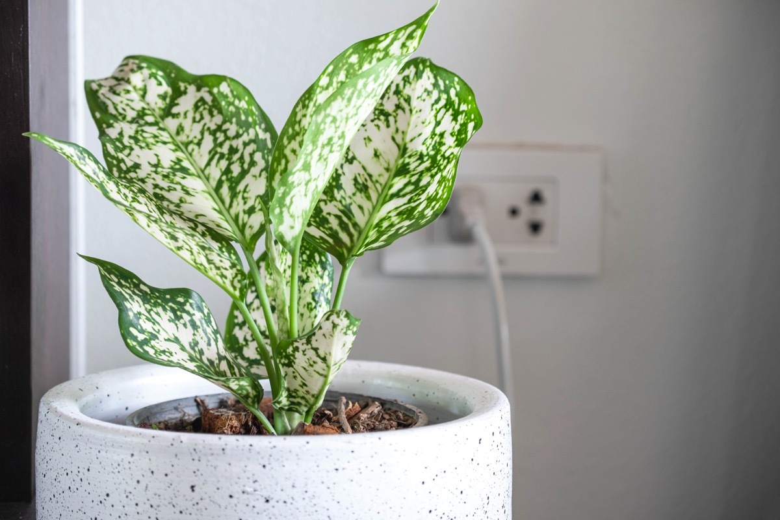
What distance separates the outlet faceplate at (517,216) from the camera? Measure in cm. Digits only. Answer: 60.6
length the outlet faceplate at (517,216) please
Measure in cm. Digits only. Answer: 13.1
